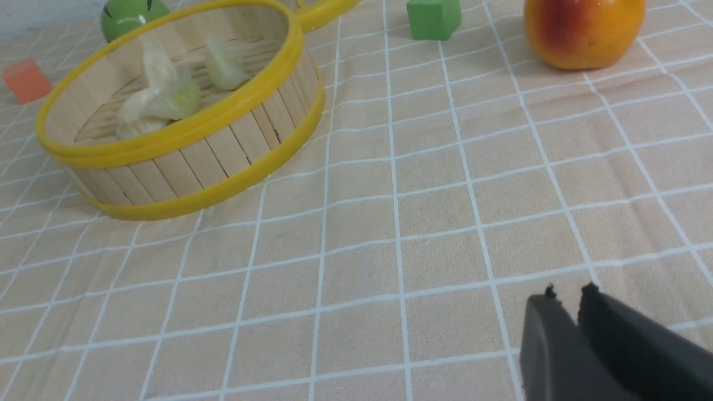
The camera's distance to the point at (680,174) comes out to 287 mm.
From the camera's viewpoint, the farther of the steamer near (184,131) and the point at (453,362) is the steamer near (184,131).
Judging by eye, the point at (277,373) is 264 mm from the camera.
